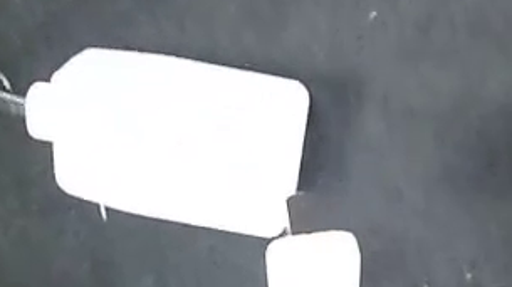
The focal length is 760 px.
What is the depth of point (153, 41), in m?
0.158
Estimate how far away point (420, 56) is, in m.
0.157
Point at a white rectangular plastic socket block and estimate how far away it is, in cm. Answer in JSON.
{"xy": [161, 136], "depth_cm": 14.9}
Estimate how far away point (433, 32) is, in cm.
15.5
